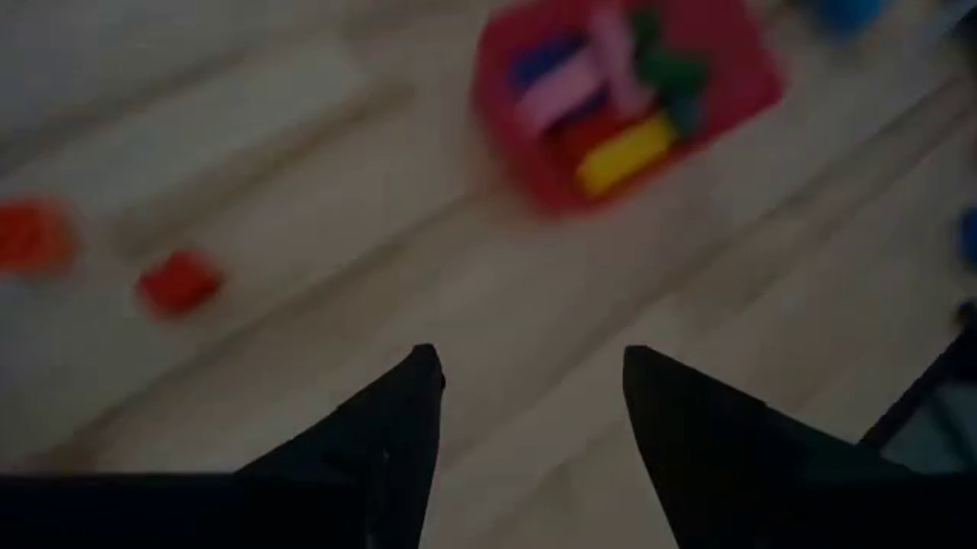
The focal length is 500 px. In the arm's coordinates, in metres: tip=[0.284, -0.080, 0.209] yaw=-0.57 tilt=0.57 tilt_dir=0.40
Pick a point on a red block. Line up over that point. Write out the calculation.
Red block: at (180, 282)
Spot straight below the gripper: (395, 347)
Gap right in the picture: about -0.113 m
Gap up in the picture: about 0.033 m
Picture right, in the arm's axes = (cos(yaw), sin(yaw)) = (cos(-0.57), sin(-0.57)) = (0.842, -0.540)
Picture up, in the arm's axes = (-sin(yaw), cos(yaw)) = (0.540, 0.842)
Move = gap right * picture right + gap up * picture up = -0.113 * (0.842, -0.540) + 0.033 * (0.540, 0.842) = (-0.077, 0.089) m
Target = tip + move = (0.284, -0.080) + (-0.077, 0.089) = (0.207, 0.009) m
Distance to move = sqrt((-0.077)^2 + 0.089^2) = 0.118 m
Already lined up (within 0.02 m)? 0.118 >= 0.02, so no
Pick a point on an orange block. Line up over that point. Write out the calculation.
Orange block: at (35, 226)
Spot straight below the gripper: (395, 347)
Gap right in the picture: about -0.181 m
Gap up in the picture: about 0.061 m
Picture right, in the arm's axes = (cos(yaw), sin(yaw)) = (cos(-0.57), sin(-0.57)) = (0.842, -0.540)
Picture up, in the arm's axes = (-sin(yaw), cos(yaw)) = (0.540, 0.842)
Move = gap right * picture right + gap up * picture up = -0.181 * (0.842, -0.540) + 0.061 * (0.540, 0.842) = (-0.119, 0.149) m
Target = tip + move = (0.284, -0.080) + (-0.119, 0.149) = (0.165, 0.069) m
Distance to move = sqrt((-0.119)^2 + 0.149^2) = 0.191 m
Already lined up (within 0.02 m)? 0.191 >= 0.02, so no
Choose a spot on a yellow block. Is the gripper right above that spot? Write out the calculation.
Yellow block: at (635, 147)
Spot straight below the gripper: (395, 347)
Gap right in the picture: about 0.159 m
Gap up in the picture: about 0.137 m
Picture right, in the arm's axes = (cos(yaw), sin(yaw)) = (cos(-0.57), sin(-0.57)) = (0.842, -0.540)
Picture up, in the arm's axes = (-sin(yaw), cos(yaw)) = (0.540, 0.842)
Move = gap right * picture right + gap up * picture up = 0.159 * (0.842, -0.540) + 0.137 * (0.540, 0.842) = (0.208, 0.029) m
Target = tip + move = (0.284, -0.080) + (0.208, 0.029) = (0.492, -0.051) m
Distance to move = sqrt(0.208^2 + 0.029^2) = 0.210 m
Lined up (within 0.02 m)? 0.210 >= 0.02, so no
